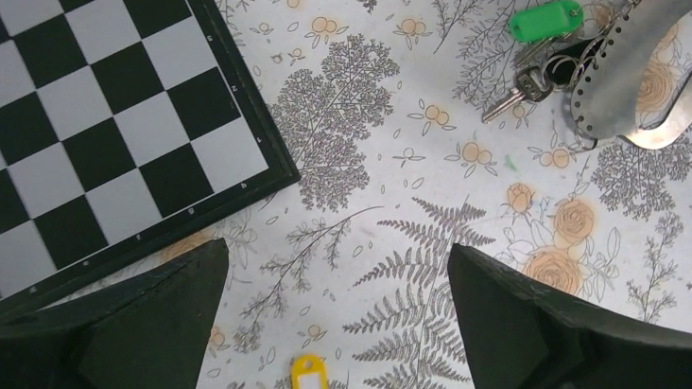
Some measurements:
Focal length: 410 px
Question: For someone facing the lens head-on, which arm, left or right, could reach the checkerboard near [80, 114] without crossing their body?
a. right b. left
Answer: a.

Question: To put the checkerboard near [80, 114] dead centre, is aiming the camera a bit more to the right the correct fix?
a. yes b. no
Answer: b.

